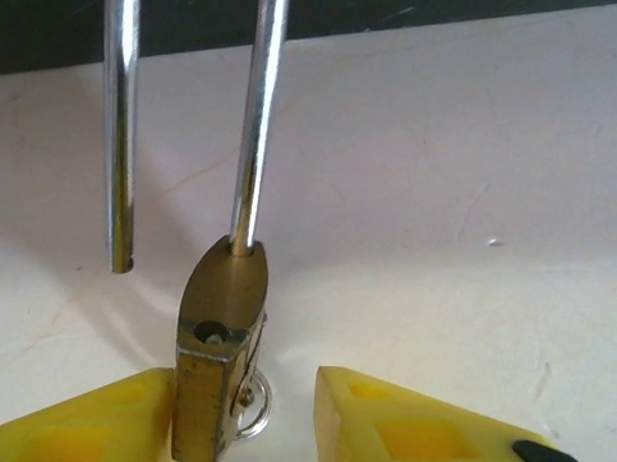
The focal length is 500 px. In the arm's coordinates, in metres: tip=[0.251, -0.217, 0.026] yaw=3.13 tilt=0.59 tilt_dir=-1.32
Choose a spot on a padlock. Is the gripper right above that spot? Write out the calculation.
Padlock: at (217, 350)
Going straight down, the gripper lands at: (245, 394)
Gap right in the picture ~ -0.001 m
Gap up in the picture ~ 0.011 m
Picture right, in the arm's axes = (cos(yaw), sin(yaw)) = (cos(3.13), sin(3.13)) = (-1.000, 0.012)
Picture up, in the arm's axes = (-sin(yaw), cos(yaw)) = (-0.012, -1.000)
Move = gap right * picture right + gap up * picture up = -0.001 * (-1.000, 0.012) + 0.011 * (-0.012, -1.000) = (0.001, -0.011) m
Goal = tip + move = (0.251, -0.217) + (0.001, -0.011) = (0.252, -0.228) m
Distance to move = sqrt(0.001**2 + (-0.011)**2) = 0.011 m
Lined up (within 0.02 m)? 0.011 < 0.02, so yes
